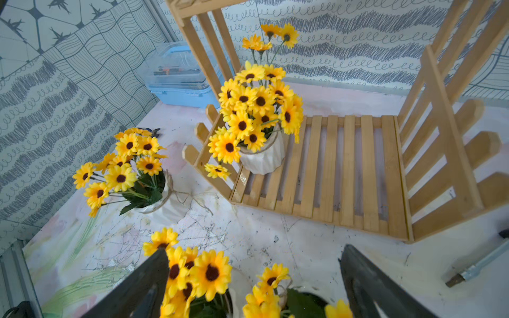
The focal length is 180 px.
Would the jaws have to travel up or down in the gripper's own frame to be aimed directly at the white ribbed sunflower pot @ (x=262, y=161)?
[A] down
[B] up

A

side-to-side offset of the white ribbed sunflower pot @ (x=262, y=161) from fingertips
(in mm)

16 millimeters to the right

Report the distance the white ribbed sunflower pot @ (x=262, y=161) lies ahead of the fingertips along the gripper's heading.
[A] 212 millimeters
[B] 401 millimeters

A

